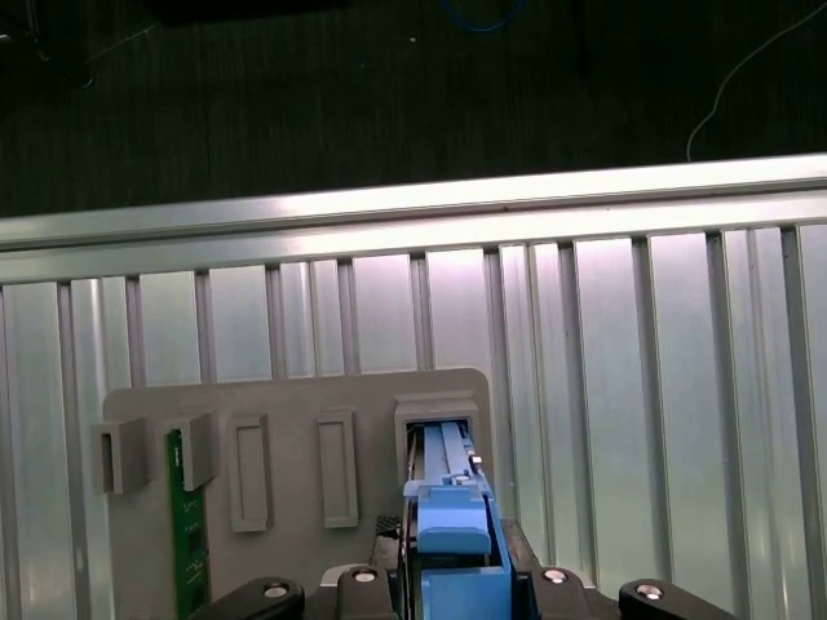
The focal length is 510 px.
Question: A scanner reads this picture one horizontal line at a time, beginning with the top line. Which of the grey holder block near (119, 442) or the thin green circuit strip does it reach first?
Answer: The grey holder block.

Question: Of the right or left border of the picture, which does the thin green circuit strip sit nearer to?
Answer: Left.

